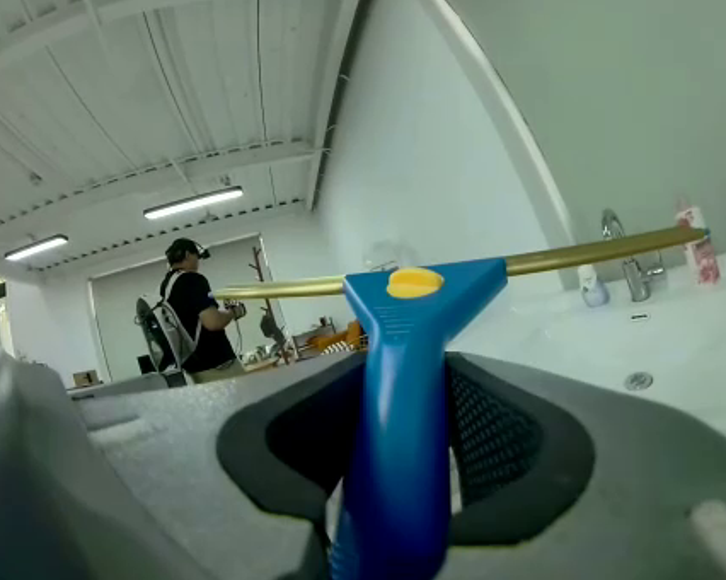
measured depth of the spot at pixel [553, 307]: 0.744 m
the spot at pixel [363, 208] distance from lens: 2.222 m
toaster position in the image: not found
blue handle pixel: [394, 444]
